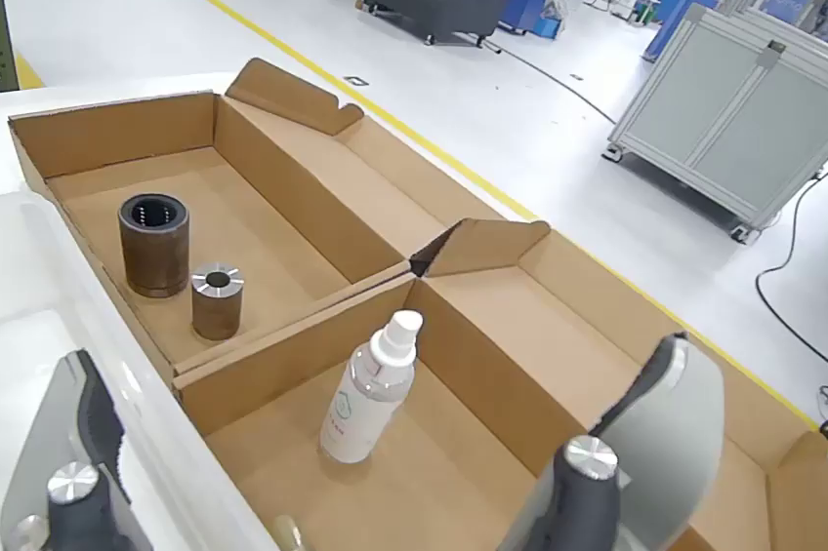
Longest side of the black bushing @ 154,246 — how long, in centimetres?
8.4 centimetres
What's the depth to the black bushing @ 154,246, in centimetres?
35.2 centimetres
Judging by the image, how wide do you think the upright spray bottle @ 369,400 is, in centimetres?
3.9 centimetres
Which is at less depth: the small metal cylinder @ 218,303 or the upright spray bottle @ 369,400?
the upright spray bottle
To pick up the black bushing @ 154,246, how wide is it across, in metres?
0.048 metres
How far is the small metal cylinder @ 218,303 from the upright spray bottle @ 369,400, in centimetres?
14.4 centimetres
